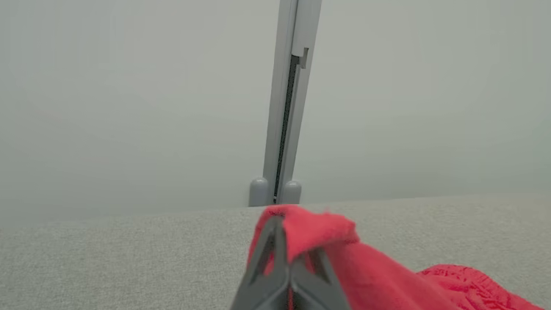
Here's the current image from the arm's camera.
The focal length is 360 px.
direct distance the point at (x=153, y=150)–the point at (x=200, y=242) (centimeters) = 36.2
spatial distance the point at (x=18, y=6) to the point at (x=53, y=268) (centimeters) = 42.0
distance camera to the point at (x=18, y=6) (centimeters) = 54.8
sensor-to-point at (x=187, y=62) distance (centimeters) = 63.2
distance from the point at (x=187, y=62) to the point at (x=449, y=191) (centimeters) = 68.4
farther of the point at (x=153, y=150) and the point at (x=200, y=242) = point at (x=153, y=150)
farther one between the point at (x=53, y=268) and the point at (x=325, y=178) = point at (x=325, y=178)
